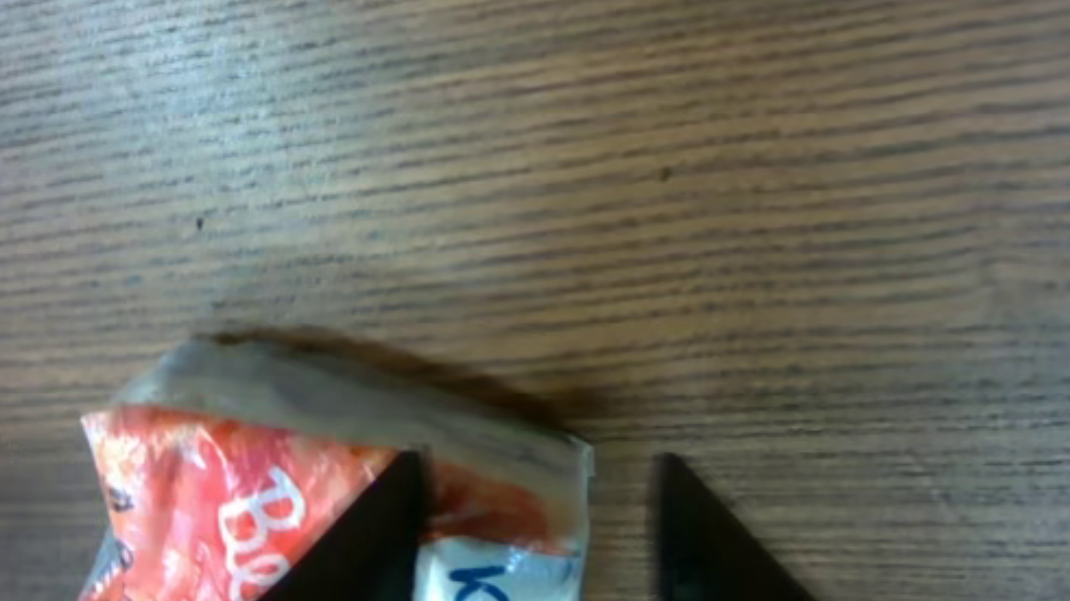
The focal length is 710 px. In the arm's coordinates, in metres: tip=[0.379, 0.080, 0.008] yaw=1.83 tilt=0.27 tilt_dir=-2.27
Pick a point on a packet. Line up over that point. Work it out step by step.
Packet: pixel (247, 435)
Where the gripper would land: (546, 457)
Offset right in the picture ≈ -0.040 m
Offset up in the picture ≈ 0.005 m
Picture right, in the arm's axes = (cos(yaw), sin(yaw)) = (cos(1.83), sin(1.83)) = (-0.256, 0.967)
Picture up, in the arm's axes = (-sin(yaw), cos(yaw)) = (-0.967, -0.256)
Move = offset right × picture right + offset up × picture up = -0.040 × (-0.256, 0.967) + 0.005 × (-0.967, -0.256) = (0.005, -0.040) m
Target = tip + move = (0.379, 0.080) + (0.005, -0.040) = (0.384, 0.040) m
Length of the move = √(0.005² + (-0.040)²) = 0.040 m
Lined up already (within 0.02 m)? 0.040 ≥ 0.02, so no
